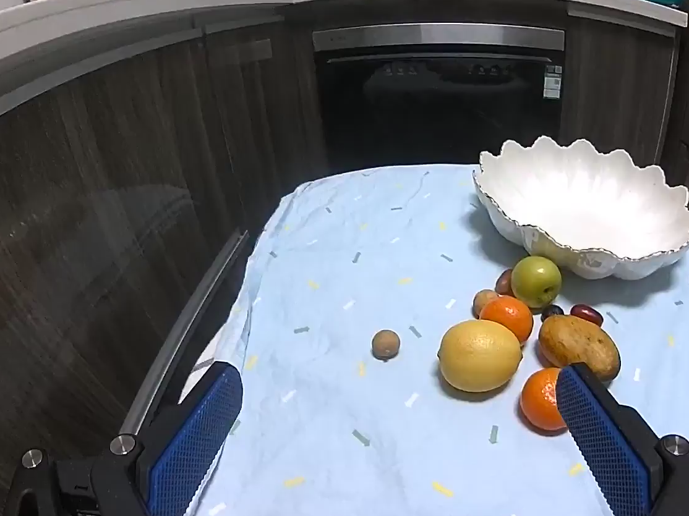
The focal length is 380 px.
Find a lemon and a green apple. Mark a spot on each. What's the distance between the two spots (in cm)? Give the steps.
Lemon: at (480, 354), depth ≈ 25.6 cm
Green apple: at (535, 281), depth ≈ 32.7 cm
Offset in the image plane ≈ 8.0 cm
Depth offset = 32.7 - 25.6 = 7.1 cm
Straight-line distance = sqrt(offset in the image plane^2 + depth offset^2) = sqrt(8.0^2 + 7.1^2) = 10.7 cm
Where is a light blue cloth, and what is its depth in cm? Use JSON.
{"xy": [357, 479], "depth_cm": 22.2}
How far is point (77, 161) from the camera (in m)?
0.240
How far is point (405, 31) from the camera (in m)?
0.747
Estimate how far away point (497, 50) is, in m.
0.759
